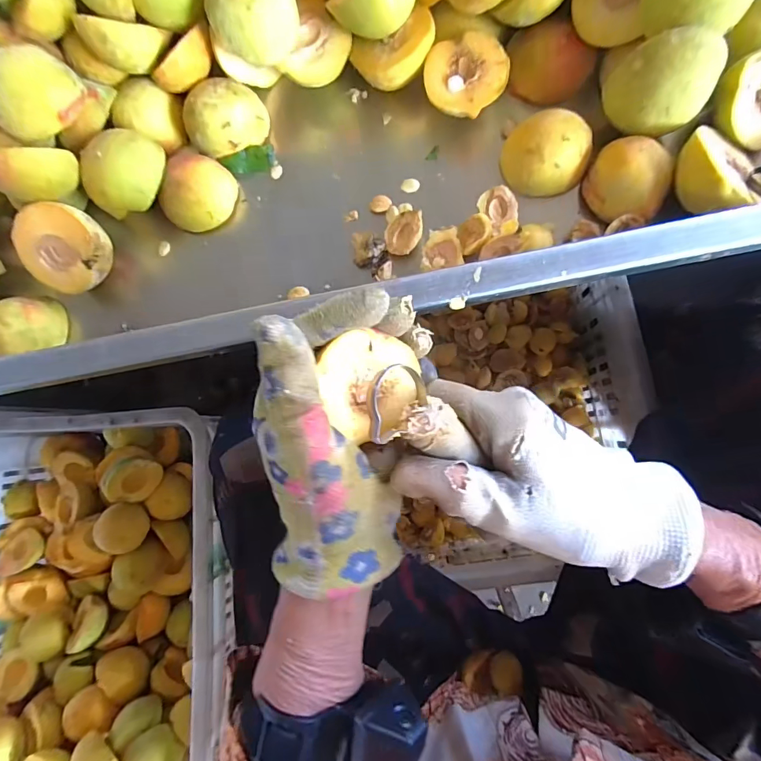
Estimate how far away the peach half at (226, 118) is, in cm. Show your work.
Edge pixels: (182, 117), (270, 117)
Physical size ≈ 6.8 cm
Apparent size = 270 - 182 = 88 px
Focal length ≈ 420 px
Depth = focal length · physical size / apparent size = 420 · 6.8 / 88 = 32.5 cm
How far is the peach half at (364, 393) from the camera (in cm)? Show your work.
Edge pixels: (363, 328), (363, 444)
Physical size ≈ 5.7 cm
Apparent size = 444 - 328 = 116 px
Depth = focal length · physical size / apparent size = 420 · 5.7 / 116 = 20.6 cm
